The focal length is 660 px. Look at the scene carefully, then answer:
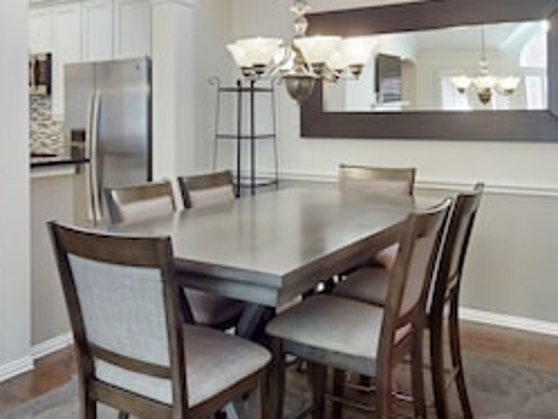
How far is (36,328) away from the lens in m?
3.63

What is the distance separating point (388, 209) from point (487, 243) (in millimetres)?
1473

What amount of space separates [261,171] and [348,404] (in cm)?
252

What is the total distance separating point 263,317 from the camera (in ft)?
7.99

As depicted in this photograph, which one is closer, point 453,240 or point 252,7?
point 453,240

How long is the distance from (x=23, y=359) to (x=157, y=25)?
2.33 m

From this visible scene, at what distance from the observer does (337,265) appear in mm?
2206

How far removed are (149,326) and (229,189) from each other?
1.79 metres

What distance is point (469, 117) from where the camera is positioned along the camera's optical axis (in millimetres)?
4200

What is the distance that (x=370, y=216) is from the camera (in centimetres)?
289

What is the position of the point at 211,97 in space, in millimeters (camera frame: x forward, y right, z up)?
(4829, -513, 842)

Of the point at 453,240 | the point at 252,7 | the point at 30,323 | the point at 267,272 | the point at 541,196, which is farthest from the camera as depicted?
the point at 252,7

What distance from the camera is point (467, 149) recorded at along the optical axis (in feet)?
14.0

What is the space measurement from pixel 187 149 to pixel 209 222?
1.98 metres

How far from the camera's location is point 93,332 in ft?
6.20

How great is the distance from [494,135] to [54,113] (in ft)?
11.5

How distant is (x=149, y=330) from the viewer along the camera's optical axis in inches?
69.7

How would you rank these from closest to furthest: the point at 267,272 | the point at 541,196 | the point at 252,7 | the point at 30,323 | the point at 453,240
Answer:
the point at 267,272
the point at 453,240
the point at 30,323
the point at 541,196
the point at 252,7

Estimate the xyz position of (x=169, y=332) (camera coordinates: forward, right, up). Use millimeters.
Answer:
(1738, -291, -310)

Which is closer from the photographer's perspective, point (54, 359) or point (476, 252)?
point (54, 359)

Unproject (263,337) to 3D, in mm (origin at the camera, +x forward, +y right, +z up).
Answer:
(2441, -70, -441)

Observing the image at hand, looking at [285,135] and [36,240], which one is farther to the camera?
[285,135]

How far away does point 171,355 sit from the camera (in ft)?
5.74
